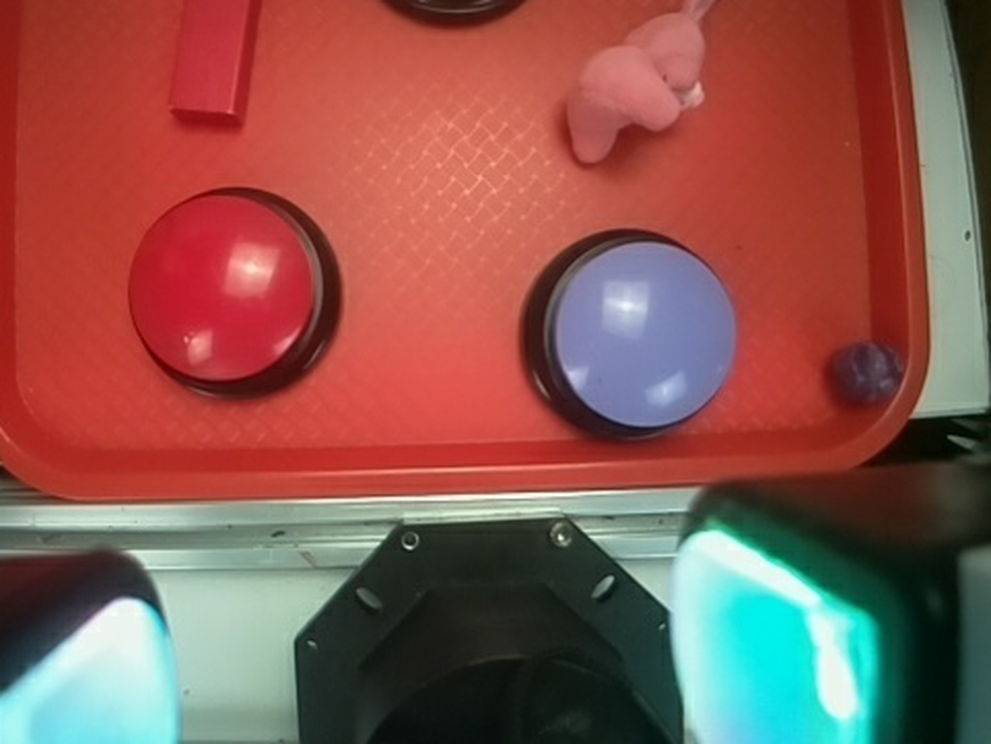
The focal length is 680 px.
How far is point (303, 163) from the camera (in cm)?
28.9
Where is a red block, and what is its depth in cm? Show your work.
Pixel: (219, 15)
Edge pixels: (181, 11), (255, 22)
Size in pixels = √((255 − 181)² + (22 − 11)²) = 75 px
Physical size ≈ 3.2 cm
Distance = focal length × physical size / size in pixels = 680 × 3.2 / 75 = 29.0 cm
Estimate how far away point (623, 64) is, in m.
0.25
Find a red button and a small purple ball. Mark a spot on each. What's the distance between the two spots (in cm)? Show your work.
Red button: pixel (227, 285), depth ≈ 25.7 cm
Small purple ball: pixel (864, 372), depth ≈ 27.5 cm
Offset in the image plane ≈ 25.9 cm
Depth offset = 27.5 − 25.7 = 1.8 cm
Distance = √(offset in the image plane² + depth offset²) = √(25.9² + 1.8²) = 26.0 cm
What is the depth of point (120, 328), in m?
0.28
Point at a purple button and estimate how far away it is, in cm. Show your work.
Pixel: (637, 330)
Edge pixels: (637, 235), (637, 435)
Size in pixels = 435 − 235 = 200 px
Physical size ≈ 7.7 cm
Distance = focal length × physical size / size in pixels = 680 × 7.7 / 200 = 26.2 cm
